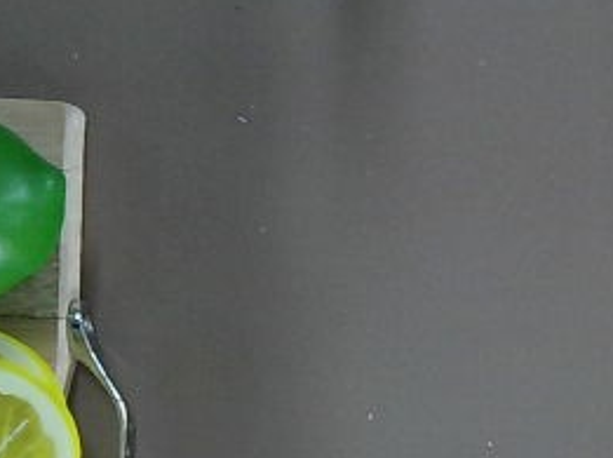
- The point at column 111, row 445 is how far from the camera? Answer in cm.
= 34.9
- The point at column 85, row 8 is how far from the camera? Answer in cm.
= 35.1
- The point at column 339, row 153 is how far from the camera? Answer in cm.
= 34.3
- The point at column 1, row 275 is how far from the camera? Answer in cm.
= 30.3
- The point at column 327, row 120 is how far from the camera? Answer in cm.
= 34.3
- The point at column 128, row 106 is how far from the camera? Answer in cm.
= 35.0
